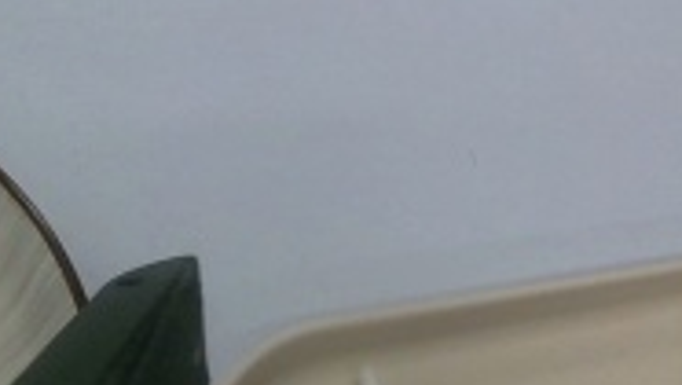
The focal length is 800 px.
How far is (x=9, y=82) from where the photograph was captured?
220 mm

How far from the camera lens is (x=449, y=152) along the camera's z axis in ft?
0.779

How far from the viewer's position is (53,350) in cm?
7.7

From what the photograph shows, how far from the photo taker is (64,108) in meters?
0.218

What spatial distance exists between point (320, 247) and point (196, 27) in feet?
0.285

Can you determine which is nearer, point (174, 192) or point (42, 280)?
point (42, 280)

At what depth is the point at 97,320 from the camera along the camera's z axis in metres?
0.083

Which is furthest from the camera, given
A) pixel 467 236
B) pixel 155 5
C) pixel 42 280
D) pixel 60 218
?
pixel 155 5

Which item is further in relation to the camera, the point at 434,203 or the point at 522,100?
the point at 522,100

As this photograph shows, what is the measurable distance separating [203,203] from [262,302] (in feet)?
0.108

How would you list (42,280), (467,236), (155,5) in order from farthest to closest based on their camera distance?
1. (155,5)
2. (467,236)
3. (42,280)

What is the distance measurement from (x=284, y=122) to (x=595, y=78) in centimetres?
11.6

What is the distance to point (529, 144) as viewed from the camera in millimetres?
247

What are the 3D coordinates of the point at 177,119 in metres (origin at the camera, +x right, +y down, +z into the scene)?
(-0.045, -0.020, 0.224)

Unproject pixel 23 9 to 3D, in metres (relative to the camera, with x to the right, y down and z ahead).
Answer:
(-0.091, -0.052, 0.239)

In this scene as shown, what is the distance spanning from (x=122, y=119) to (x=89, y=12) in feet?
0.145

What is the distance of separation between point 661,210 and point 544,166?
39 mm

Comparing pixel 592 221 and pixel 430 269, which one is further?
pixel 592 221

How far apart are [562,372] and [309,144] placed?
0.093 meters

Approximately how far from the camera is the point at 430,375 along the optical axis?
7.19 inches

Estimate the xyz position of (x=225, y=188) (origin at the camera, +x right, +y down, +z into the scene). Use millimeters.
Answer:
(-30, -1, 211)

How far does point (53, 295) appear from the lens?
14.9 centimetres

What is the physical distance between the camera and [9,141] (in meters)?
0.207
